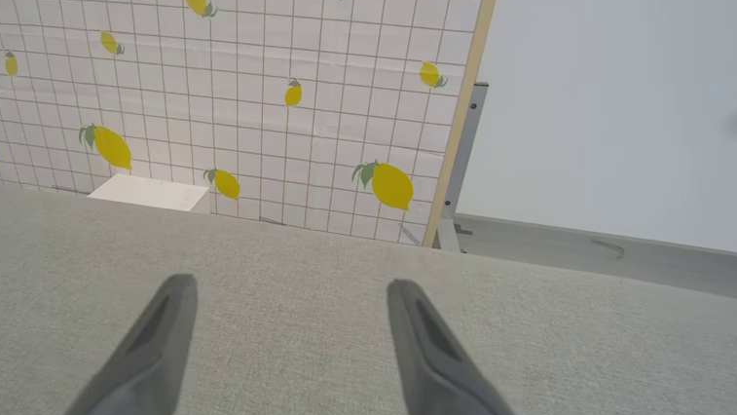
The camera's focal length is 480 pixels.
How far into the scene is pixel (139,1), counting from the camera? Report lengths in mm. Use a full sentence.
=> The estimated depth of pixel (139,1) from the camera is 844 mm.
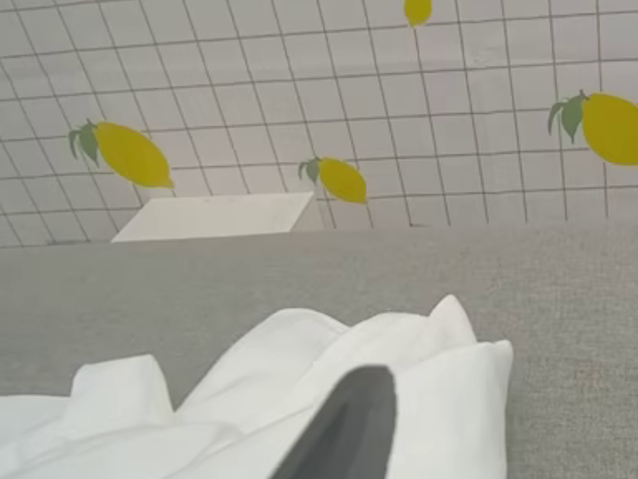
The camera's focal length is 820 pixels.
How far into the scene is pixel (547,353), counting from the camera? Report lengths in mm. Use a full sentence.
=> The estimated depth of pixel (547,353) from the camera is 335 mm.
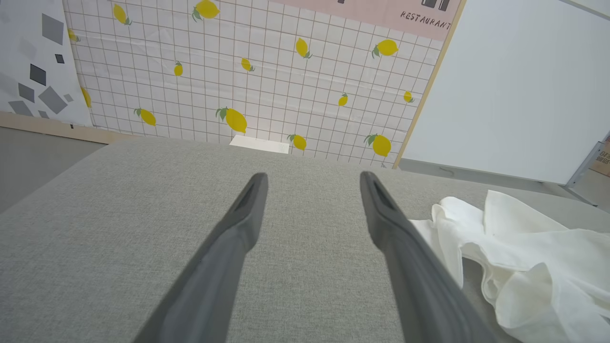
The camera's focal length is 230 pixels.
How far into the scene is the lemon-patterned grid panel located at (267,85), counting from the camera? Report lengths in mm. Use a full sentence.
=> The estimated depth of the lemon-patterned grid panel located at (267,85) from the camera is 872 mm.
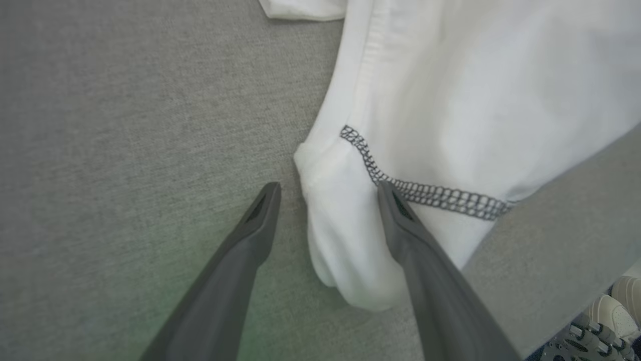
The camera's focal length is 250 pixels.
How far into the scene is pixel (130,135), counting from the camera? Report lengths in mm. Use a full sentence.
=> The estimated depth of pixel (130,135) from the camera is 115 mm.
